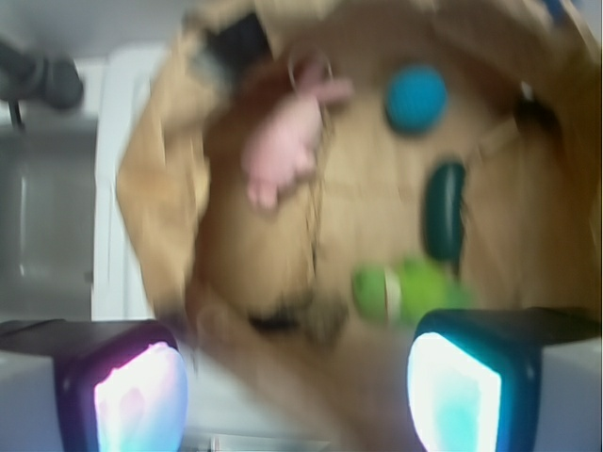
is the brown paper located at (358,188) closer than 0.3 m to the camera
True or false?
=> true
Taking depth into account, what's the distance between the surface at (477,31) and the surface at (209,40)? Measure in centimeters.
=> Roughly 15.6 cm.
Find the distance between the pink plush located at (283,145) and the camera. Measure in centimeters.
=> Around 19.6 cm.
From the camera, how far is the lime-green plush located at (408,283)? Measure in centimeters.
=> The lime-green plush located at (408,283) sits about 19.9 cm away.
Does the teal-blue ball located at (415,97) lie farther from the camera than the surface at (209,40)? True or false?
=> true
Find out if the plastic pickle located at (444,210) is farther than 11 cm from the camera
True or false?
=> true
